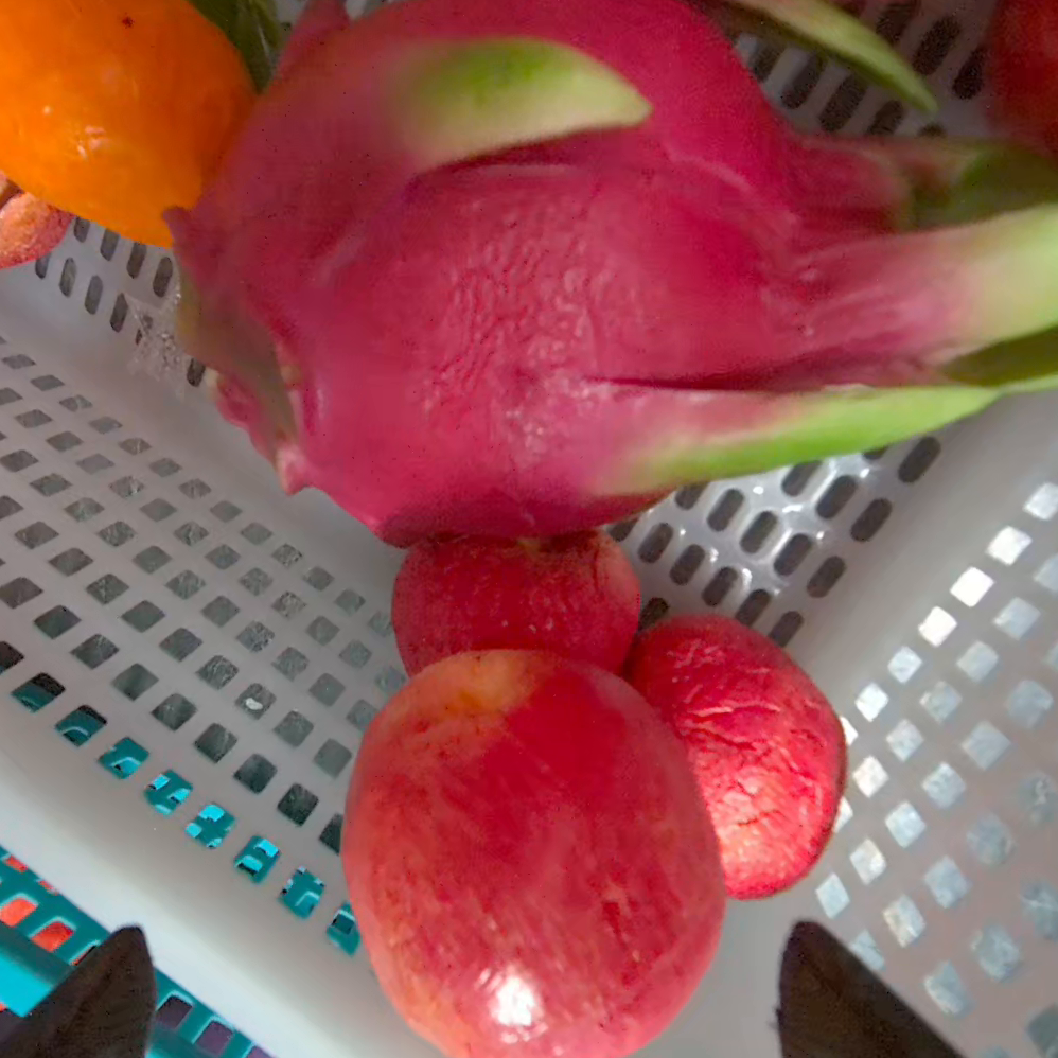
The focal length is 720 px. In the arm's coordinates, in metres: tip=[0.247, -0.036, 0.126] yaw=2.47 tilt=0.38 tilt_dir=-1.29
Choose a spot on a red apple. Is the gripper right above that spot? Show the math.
Red apple: pixel (530, 863)
Where the gripper would land: (448, 973)
Error right in the image: about 0.009 m
Error up in the image: about 0.014 m
Image right, in the arm's axes = (cos(yaw), sin(yaw)) = (cos(2.47), sin(2.47)) = (-0.783, 0.622)
Image up, in the arm's axes = (-sin(yaw), cos(yaw)) = (-0.622, -0.783)
Move = error right * image right + error up * image up = 0.009 * (-0.783, 0.622) + 0.014 * (-0.622, -0.783) = (-0.016, -0.005) m
New position = tip + move = (0.247, -0.036) + (-0.016, -0.005) = (0.231, -0.041) m
Length of the move = sqrt((-0.016)^2 + (-0.005)^2) = 0.017 m
Lined up (within 0.02 m)? 0.017 < 0.02, so yes
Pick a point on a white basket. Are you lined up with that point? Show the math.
White basket: pixel (3, 389)
Where the gripper would land: (448, 973)
Error right in the image: about -0.150 m
Error up in the image: about 0.068 m
Image right, in the arm's axes = (cos(yaw), sin(yaw)) = (cos(2.47), sin(2.47)) = (-0.783, 0.622)
Image up, in the arm's axes = (-sin(yaw), cos(yaw)) = (-0.622, -0.783)
Move = error right * image right + error up * image up = -0.150 * (-0.783, 0.622) + 0.068 * (-0.622, -0.783) = (0.075, -0.147) m
New position = tip + move = (0.247, -0.036) + (0.075, -0.147) = (0.322, -0.183) m
Length of the move = sqrt(0.075^2 + (-0.147)^2) = 0.165 m
Lined up (within 0.02 m)? 0.165 >= 0.02, so no
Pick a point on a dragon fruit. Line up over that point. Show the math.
Dragon fruit: pixel (498, 312)
Where the gripper would land: (448, 973)
Error right in the image: about -0.001 m
Error up in the image: about 0.080 m
Image right, in the arm's axes = (cos(yaw), sin(yaw)) = (cos(2.47), sin(2.47)) = (-0.783, 0.622)
Image up, in the arm's axes = (-sin(yaw), cos(yaw)) = (-0.622, -0.783)
Move = error right * image right + error up * image up = -0.001 * (-0.783, 0.622) + 0.080 * (-0.622, -0.783) = (-0.049, -0.063) m
New position = tip + move = (0.247, -0.036) + (-0.049, -0.063) = (0.198, -0.099) m
Length of the move = sqrt((-0.049)^2 + (-0.063)^2) = 0.080 m
Lined up before the move (within 0.02 m)? 0.080 >= 0.02, so no
